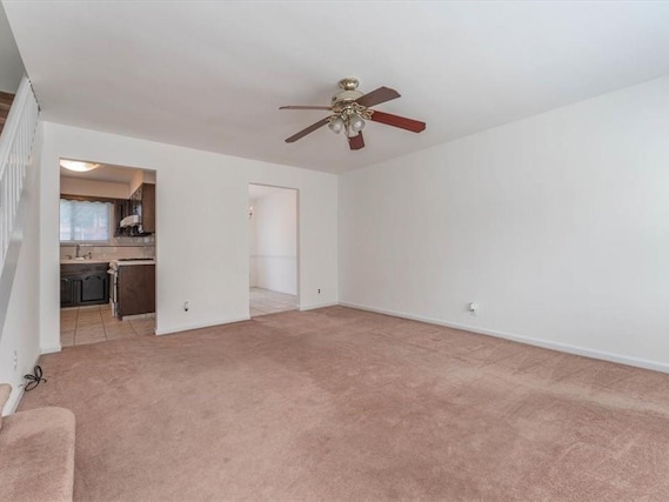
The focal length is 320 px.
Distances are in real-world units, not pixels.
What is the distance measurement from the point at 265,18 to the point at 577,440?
311cm

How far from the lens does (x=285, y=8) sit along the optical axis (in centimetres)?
192

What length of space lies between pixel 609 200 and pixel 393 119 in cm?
225

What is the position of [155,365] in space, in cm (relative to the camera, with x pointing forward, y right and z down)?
(300, -169, 108)

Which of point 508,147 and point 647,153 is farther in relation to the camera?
point 508,147

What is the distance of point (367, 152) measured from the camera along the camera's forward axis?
188 inches

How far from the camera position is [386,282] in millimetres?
5315

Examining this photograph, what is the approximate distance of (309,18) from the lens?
199 cm

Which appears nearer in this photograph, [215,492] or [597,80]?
[215,492]

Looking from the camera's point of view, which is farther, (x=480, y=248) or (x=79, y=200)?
(x=79, y=200)

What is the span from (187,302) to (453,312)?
3615 mm

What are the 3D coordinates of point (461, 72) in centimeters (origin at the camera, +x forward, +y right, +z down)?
(266, 104, -146)

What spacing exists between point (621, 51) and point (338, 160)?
3.42 m

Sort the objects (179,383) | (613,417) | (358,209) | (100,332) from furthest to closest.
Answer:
(358,209) → (100,332) → (179,383) → (613,417)

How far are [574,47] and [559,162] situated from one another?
1.35 metres

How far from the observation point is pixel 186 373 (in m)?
2.81

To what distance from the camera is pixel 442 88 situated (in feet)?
9.59

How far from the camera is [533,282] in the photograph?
3649 mm

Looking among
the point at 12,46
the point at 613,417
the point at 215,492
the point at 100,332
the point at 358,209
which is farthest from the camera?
the point at 358,209

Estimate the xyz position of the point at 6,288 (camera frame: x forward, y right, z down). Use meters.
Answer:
(1.82, -1.91, 0.22)

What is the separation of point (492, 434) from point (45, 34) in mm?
3797

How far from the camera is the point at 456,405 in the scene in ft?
7.41

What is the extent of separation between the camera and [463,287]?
14.1 feet
